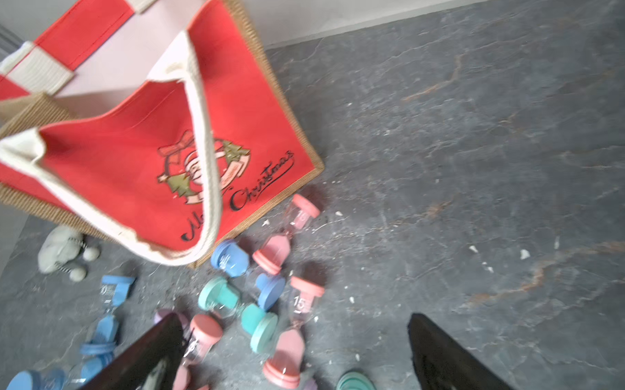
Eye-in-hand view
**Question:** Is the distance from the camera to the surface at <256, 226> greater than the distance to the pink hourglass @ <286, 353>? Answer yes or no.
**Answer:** Yes.

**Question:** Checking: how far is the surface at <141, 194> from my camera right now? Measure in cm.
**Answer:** 23.6 cm.

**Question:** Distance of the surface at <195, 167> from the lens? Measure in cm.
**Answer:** 24.6 cm.

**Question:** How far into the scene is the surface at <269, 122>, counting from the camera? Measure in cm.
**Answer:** 24.4 cm.

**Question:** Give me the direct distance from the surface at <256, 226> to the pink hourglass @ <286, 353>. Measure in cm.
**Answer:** 16.5 cm.

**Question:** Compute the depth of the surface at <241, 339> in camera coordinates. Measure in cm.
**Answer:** 31.0 cm.

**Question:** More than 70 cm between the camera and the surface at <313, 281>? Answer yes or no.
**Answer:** No.

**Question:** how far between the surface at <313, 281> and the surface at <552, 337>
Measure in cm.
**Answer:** 25.1 cm.

